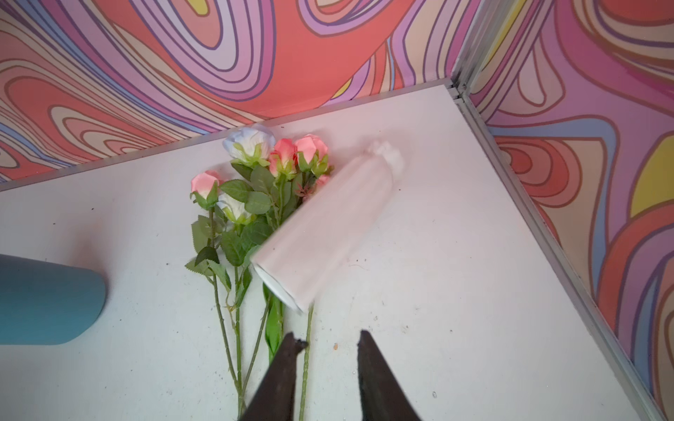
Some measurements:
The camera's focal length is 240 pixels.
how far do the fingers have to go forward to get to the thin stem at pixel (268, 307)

Only counting the approach direction, the thin stem at pixel (268, 307) is forward of the fingertip plane by 0.173m.

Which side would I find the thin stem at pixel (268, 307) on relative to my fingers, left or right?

To center on the thin stem at pixel (268, 307), the arm must translate left.

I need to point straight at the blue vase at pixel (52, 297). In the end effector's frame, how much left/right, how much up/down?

The sideways and vertical offset from the gripper's axis to the blue vase at pixel (52, 297) is 0.349m left and 0.139m down.

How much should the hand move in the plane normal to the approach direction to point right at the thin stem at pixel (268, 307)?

To line the gripper up with the thin stem at pixel (268, 307) in its own frame, it should move 0.082m left and 0.171m down.

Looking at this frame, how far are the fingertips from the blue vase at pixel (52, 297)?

The separation between the fingertips and the blue vase at pixel (52, 297) measures 0.407m.

